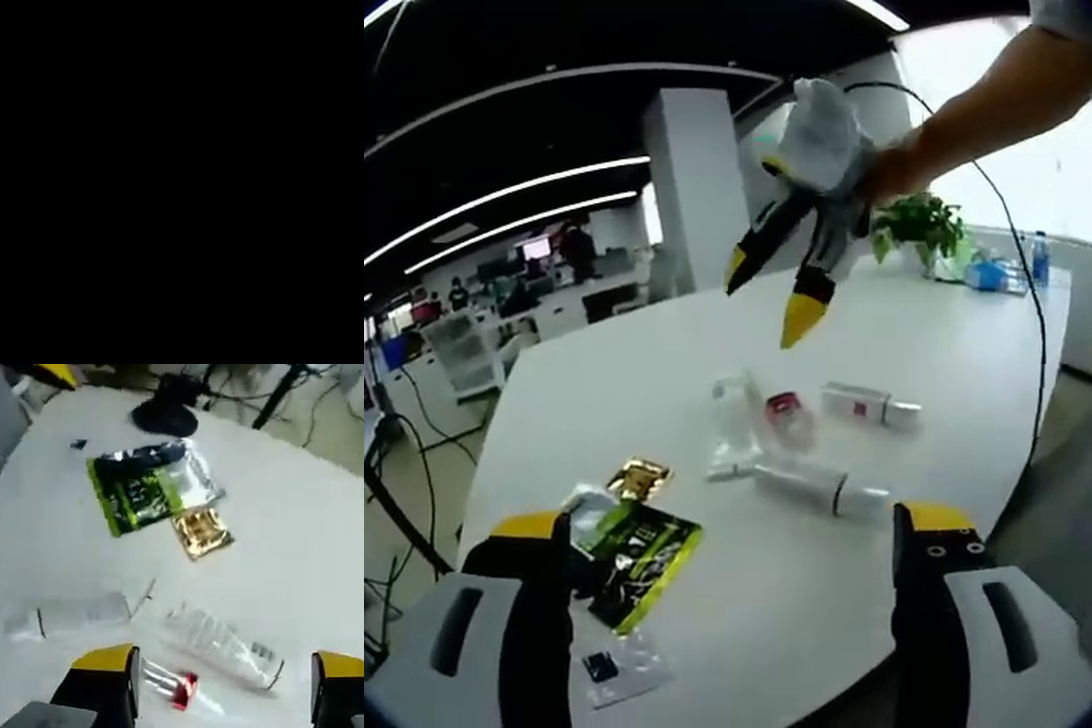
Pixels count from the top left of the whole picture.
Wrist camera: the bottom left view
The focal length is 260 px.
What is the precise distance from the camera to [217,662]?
24.9 centimetres

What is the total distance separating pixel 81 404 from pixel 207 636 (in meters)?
0.369

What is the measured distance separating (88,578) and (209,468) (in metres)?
0.219

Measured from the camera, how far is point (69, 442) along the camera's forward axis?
307 mm

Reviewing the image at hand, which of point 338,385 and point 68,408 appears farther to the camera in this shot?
point 338,385

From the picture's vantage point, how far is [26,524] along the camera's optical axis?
0.249 meters

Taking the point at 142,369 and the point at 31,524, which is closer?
the point at 31,524

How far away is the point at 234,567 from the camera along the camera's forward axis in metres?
0.299

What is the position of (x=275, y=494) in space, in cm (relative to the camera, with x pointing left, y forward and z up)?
(-13.9, 37.0, 7.7)

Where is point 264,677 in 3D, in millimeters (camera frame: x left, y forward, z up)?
(-86, 253, -147)

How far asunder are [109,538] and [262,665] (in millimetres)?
216

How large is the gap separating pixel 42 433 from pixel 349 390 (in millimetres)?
3742

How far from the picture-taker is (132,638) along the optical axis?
0.237 meters

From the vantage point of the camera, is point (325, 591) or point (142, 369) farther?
point (142, 369)

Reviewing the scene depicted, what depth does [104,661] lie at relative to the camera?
0.091 meters

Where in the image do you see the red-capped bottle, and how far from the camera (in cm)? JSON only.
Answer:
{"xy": [171, 687], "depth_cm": 22.4}

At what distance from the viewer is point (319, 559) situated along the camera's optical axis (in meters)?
0.345

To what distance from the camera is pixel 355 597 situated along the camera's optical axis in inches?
13.31
